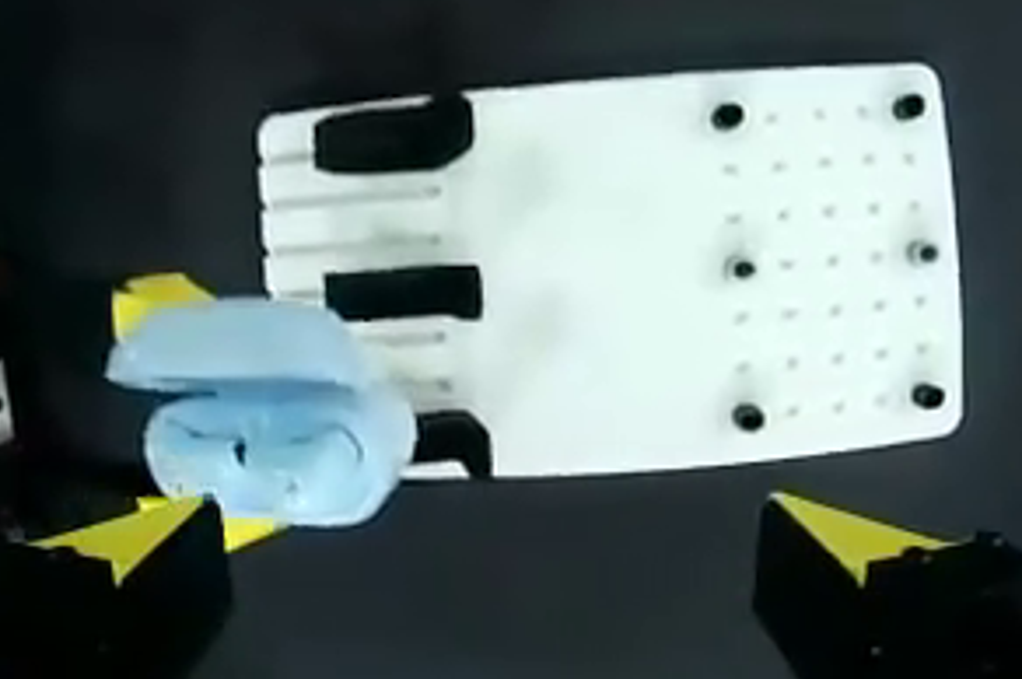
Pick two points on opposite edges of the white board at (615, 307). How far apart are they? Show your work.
Physical span ≈ 15.8 cm
Opposite edges: (598, 81), (628, 469)
Span in the image = √((628 - 598)² + (469 - 81)²) = 389 px
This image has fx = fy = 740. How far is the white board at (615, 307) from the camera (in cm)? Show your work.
Distance = focal length × physical span / span in the image = 740 × 15.8 / 389 = 30.1 cm
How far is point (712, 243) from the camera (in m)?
0.287
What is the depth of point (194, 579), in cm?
9.5
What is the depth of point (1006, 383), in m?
0.276
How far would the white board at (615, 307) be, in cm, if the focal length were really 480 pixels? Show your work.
Distance = focal length × physical span / span in the image = 480 × 15.8 / 389 = 19.5 cm
